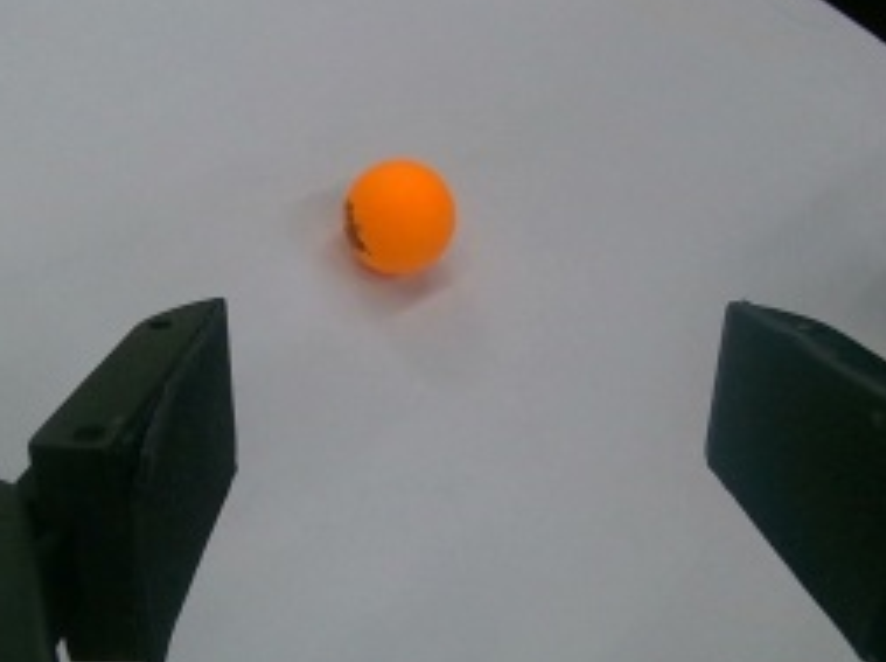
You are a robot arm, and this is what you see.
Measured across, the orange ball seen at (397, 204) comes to 4 cm.
